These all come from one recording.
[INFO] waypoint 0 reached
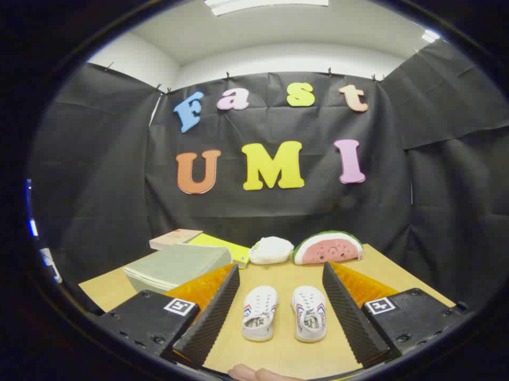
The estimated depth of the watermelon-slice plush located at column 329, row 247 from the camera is 0.555 metres.
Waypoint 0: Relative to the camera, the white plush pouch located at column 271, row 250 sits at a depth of 0.606 metres.
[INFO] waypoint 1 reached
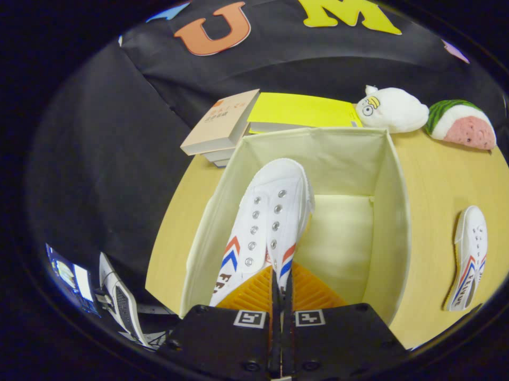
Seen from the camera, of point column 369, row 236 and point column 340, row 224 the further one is point column 340, row 224.
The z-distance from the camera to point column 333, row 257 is 0.200 metres.
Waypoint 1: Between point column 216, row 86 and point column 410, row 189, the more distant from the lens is point column 216, row 86.
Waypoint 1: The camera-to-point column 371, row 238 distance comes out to 0.191 metres.
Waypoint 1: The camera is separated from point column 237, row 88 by 0.587 metres.
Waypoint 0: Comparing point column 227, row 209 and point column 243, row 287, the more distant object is point column 227, row 209.
